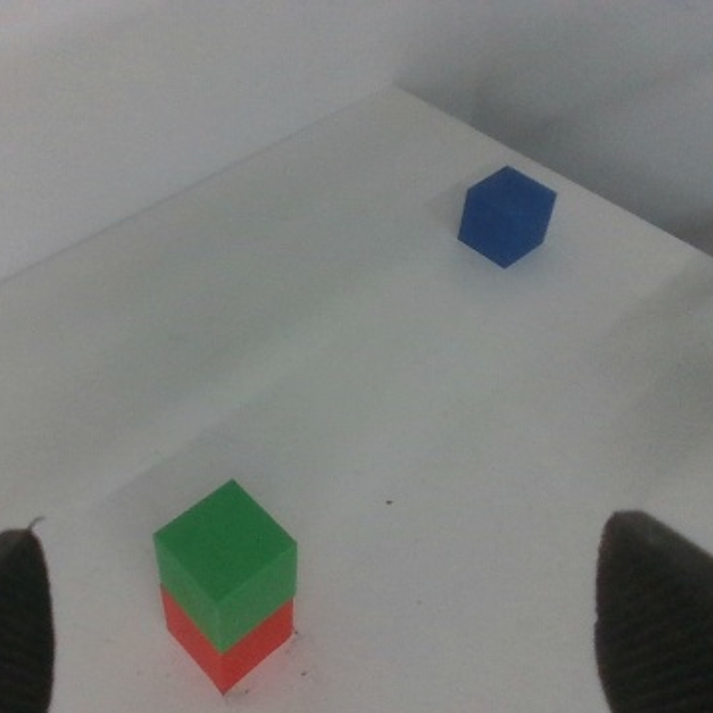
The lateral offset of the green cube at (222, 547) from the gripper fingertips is 38 millimeters to the left.
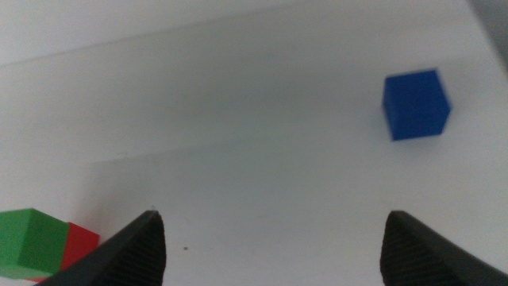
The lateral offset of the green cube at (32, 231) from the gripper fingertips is 201 millimeters to the left.
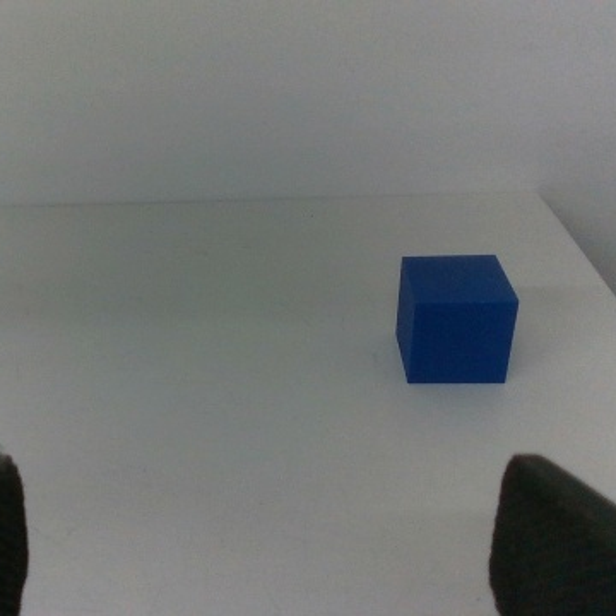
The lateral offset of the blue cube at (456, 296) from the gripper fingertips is 111 millimeters to the right.
